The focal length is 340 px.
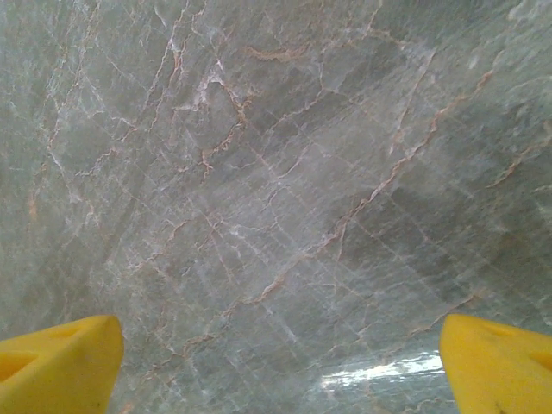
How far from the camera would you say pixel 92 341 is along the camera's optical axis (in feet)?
0.26

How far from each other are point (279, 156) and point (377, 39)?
0.06 m

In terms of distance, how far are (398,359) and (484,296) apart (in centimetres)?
4.2

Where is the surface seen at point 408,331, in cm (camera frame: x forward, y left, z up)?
(12.7, -4.9, -4.8)

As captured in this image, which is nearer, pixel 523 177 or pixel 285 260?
pixel 523 177

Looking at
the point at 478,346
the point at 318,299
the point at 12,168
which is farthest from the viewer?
the point at 12,168

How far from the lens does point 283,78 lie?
13.7 cm

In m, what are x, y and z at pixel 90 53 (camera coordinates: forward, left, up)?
(0.198, 0.112, 0.090)

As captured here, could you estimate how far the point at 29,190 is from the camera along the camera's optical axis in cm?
26.3

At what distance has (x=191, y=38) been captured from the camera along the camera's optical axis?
0.517 ft

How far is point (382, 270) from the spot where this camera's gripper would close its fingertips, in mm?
53

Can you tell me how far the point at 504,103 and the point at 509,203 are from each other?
0.03m

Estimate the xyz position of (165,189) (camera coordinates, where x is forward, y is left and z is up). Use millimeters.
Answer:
(183, 62, 8)

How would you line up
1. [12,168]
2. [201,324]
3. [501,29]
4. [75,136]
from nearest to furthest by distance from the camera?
[501,29] → [201,324] → [75,136] → [12,168]

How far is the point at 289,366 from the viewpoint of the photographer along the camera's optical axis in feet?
0.52

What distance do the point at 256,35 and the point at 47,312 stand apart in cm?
28.4

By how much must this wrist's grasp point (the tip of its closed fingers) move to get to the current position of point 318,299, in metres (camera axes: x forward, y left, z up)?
(0.051, -0.016, -0.006)

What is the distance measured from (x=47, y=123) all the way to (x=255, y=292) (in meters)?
0.20

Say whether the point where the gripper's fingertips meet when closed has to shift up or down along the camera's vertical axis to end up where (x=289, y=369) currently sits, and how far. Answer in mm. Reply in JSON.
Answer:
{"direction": "down", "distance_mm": 43}

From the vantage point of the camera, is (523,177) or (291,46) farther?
(291,46)

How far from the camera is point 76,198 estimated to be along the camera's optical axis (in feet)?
0.76

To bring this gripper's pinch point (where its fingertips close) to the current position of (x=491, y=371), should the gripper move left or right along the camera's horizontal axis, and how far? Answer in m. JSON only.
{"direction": "right", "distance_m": 0.046}

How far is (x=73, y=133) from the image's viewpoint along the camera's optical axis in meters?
0.22

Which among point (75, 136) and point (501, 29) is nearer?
point (501, 29)

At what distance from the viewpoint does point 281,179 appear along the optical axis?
14.5cm

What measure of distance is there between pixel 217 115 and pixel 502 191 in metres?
0.12

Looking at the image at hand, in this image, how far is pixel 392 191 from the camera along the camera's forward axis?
0.400ft
